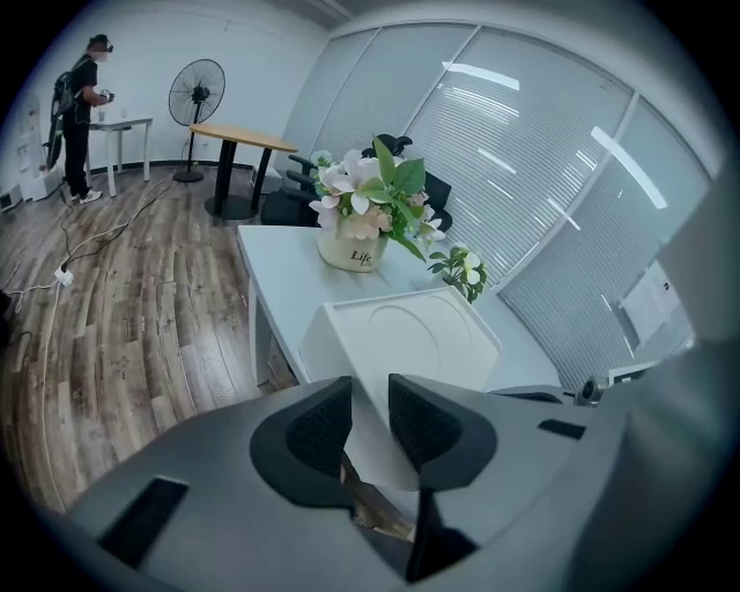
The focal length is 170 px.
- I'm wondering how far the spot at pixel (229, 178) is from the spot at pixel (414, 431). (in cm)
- 248 cm
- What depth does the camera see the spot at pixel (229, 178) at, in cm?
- 143 cm
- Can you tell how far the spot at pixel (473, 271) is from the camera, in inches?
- 12 in
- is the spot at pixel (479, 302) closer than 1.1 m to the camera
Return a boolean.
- true
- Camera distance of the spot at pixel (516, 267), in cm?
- 75 cm
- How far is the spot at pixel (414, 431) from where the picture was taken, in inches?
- 3 in
